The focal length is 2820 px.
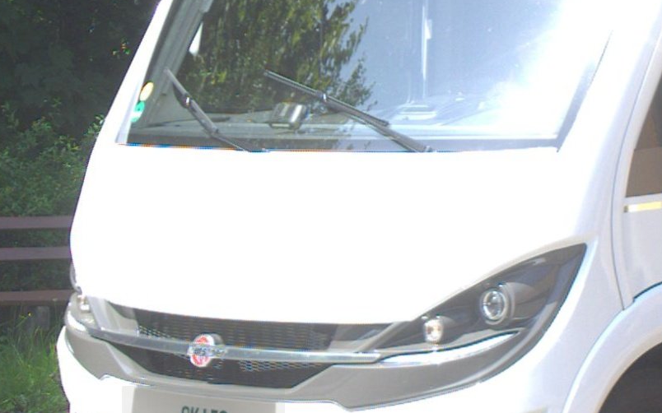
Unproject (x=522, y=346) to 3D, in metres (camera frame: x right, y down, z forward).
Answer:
(0.58, 0.42, 8.58)

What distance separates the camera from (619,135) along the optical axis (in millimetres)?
9070

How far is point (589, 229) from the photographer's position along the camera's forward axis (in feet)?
28.1

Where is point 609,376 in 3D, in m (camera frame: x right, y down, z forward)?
(0.83, 0.50, 8.44)

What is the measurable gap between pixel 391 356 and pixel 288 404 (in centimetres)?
57

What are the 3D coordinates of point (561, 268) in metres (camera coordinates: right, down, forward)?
(0.69, 0.19, 8.53)

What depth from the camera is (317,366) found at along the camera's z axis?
916 cm

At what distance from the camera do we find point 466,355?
874cm

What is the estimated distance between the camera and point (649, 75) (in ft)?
34.6

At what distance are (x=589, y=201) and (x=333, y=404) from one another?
107cm

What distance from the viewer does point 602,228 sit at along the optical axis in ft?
27.8

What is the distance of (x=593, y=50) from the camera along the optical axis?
11429 mm

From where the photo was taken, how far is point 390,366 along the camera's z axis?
8837 millimetres

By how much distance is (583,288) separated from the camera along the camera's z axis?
27.8ft
